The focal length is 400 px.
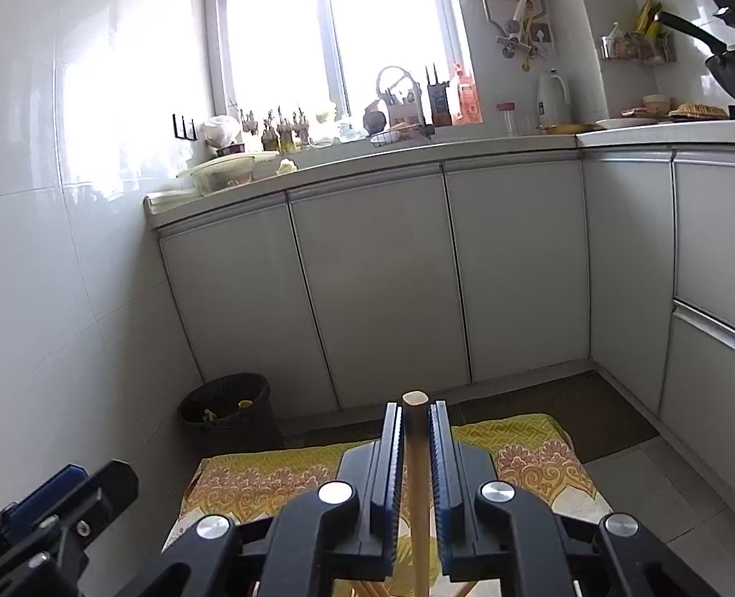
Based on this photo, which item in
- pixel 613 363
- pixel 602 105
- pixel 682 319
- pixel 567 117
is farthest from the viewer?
pixel 567 117

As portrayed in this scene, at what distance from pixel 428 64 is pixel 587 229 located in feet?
3.233

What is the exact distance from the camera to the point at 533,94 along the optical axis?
136.1cm

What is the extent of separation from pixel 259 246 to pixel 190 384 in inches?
17.64

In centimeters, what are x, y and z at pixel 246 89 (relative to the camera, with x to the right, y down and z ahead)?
(-56.2, -92.7, 153.5)

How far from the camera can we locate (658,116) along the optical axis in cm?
100.3

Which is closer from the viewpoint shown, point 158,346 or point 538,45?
point 158,346

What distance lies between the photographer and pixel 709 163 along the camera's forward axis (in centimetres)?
47.7

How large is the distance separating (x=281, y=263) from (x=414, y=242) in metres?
0.356

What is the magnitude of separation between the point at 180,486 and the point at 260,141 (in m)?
1.276

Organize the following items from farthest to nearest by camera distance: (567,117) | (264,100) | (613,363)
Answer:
(264,100)
(567,117)
(613,363)

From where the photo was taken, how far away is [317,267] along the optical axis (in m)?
1.048

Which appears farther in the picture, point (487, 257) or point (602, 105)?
point (602, 105)

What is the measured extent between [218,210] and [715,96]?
5.187 feet

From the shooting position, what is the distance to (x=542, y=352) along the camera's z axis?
113.6cm

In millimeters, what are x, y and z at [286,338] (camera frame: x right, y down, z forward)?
(-232, 111, 1106)

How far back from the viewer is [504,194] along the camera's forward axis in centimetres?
99.2

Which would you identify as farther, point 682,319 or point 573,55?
point 573,55

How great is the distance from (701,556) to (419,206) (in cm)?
106.7

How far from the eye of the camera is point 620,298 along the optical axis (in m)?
0.907

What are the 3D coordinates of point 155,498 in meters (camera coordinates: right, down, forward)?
(-0.503, 0.442, 0.733)

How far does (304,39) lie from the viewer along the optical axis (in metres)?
1.474

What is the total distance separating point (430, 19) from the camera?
55.63 inches
